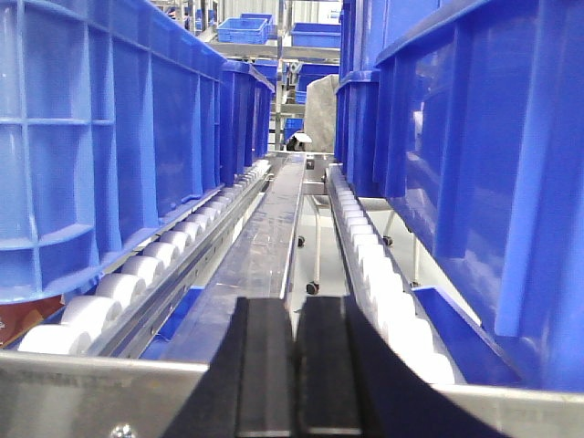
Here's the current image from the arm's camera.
The camera sees the steel rail at pixel (x=265, y=247) at a depth of thirty-five centimetres.
The image puts pixel (x=179, y=353) at a depth of twenty-two centimetres.
Pixel (x=120, y=305) sits twenty-eight centimetres from the camera.
